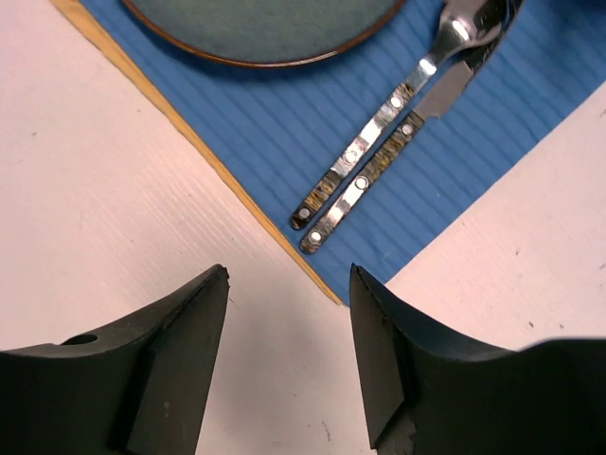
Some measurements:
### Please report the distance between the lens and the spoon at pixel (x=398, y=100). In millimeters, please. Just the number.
236

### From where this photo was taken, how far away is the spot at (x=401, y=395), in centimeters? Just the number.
7

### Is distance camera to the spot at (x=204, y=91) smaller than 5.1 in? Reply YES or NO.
NO.

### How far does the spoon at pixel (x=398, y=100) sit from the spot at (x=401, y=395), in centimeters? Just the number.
20

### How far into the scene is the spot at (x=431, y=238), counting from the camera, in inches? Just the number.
10

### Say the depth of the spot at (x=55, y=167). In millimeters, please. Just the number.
247

